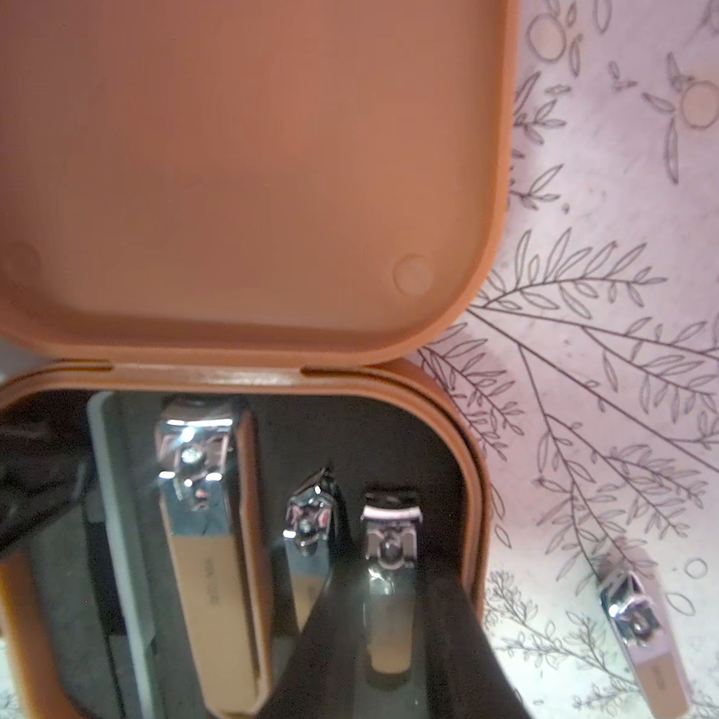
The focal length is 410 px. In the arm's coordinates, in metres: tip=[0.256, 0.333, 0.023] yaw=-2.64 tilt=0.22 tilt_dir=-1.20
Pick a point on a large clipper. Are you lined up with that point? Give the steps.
Large clipper: pixel (205, 549)
Spot straight below the gripper: (391, 586)
Error right in the picture ≈ -0.040 m
Error up in the picture ≈ 0.014 m
Picture right, in the arm's axes = (cos(yaw), sin(yaw)) = (cos(-2.64), sin(-2.64)) = (-0.877, -0.481)
Picture up, in the arm's axes = (-sin(yaw), cos(yaw)) = (0.481, -0.877)
Move = error right × picture right + error up × picture up = -0.040 × (-0.877, -0.481) + 0.014 × (0.481, -0.877) = (0.042, 0.007) m
Target = tip + move = (0.256, 0.333) + (0.042, 0.007) = (0.298, 0.340) m
Length of the move = √(0.042² + 0.007²) = 0.043 m
Lined up (within 0.02 m)? 0.043 ≥ 0.02, so no
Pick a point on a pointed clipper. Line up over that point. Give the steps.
Pointed clipper: pixel (312, 531)
Spot straight below the gripper: (391, 586)
Error right in the picture ≈ -0.018 m
Error up in the picture ≈ 0.015 m
Picture right, in the arm's axes = (cos(yaw), sin(yaw)) = (cos(-2.64), sin(-2.64)) = (-0.877, -0.481)
Picture up, in the arm's axes = (-sin(yaw), cos(yaw)) = (0.481, -0.877)
Move = error right × picture right + error up × picture up = -0.018 × (-0.877, -0.481) + 0.015 × (0.481, -0.877) = (0.023, -0.004) m
Target = tip + move = (0.256, 0.333) + (0.023, -0.004) = (0.279, 0.329) m
Length of the move = √(0.023² + (-0.004)²) = 0.023 m
Lined up before moving (within 0.02 m)? 0.023 ≥ 0.02, so no
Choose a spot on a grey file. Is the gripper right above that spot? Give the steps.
Grey file: pixel (118, 531)
Spot straight below the gripper: (391, 586)
Error right in the picture ≈ -0.063 m
Error up in the picture ≈ 0.013 m
Picture right, in the arm's axes = (cos(yaw), sin(yaw)) = (cos(-2.64), sin(-2.64)) = (-0.877, -0.481)
Picture up, in the arm's axes = (-sin(yaw), cos(yaw)) = (0.481, -0.877)
Move = error right × picture right + error up × picture up = -0.063 × (-0.877, -0.481) + 0.013 × (0.481, -0.877) = (0.062, 0.019) m
Target = tip + move = (0.256, 0.333) + (0.062, 0.019) = (0.318, 0.352) m
Length of the move = √(0.062² + 0.019²) = 0.065 m
Lined up (within 0.02 m)? 0.065 ≥ 0.02, so no
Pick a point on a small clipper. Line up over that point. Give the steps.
Small clipper: pixel (390, 531)
Spot straight below the gripper: (391, 586)
Error right in the picture ≈ 0.000 m
Error up in the picture ≈ 0.016 m
Picture right, in the arm's axes = (cos(yaw), sin(yaw)) = (cos(-2.64), sin(-2.64)) = (-0.877, -0.481)
Picture up, in the arm's axes = (-sin(yaw), cos(yaw)) = (0.481, -0.877)
Move = error right × picture right + error up × picture up = 0.000 × (-0.877, -0.481) + 0.016 × (0.481, -0.877) = (0.008, -0.014) m
Target = tip + move = (0.256, 0.333) + (0.008, -0.014) = (0.264, 0.319) m
Length of the move = √(0.008² + (-0.014)²) = 0.016 m
Lined up before moving (within 0.02 m)? 0.016 < 0.02, so yes
